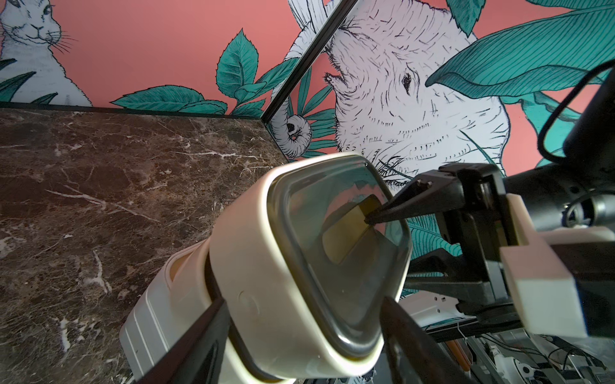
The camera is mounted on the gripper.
Prompt: Length of the straight line joining the spot at x=124, y=201 and the spot at x=467, y=79 (mm)?
Response: 862 millimeters

Prompt: What distance is the spot at x=195, y=318 from the camera at (mm)?
Response: 147 millimeters

Prompt: How much distance separates the camera from the spot at x=467, y=79 (mm)?
Response: 583 millimeters

Prompt: Along the viewing direction, how far away is the spot at x=426, y=191 (mm)?
Response: 171 millimeters

Prompt: Would the spot at x=472, y=259 be farther from the viewpoint than the spot at x=51, y=195? True or false?
Response: false

Prompt: Let me check the distance from the spot at x=472, y=259 to the spot at x=51, y=195. [mm]
Response: 576 millimeters

Prompt: Would you say the spot at x=124, y=201 is behind the spot at x=502, y=16, depth-wise, from the camera's view? True or false?
Response: false

Prompt: Measure how far the spot at x=502, y=16 and the spot at x=426, y=191 are from each other. [mm]
Response: 654 millimeters

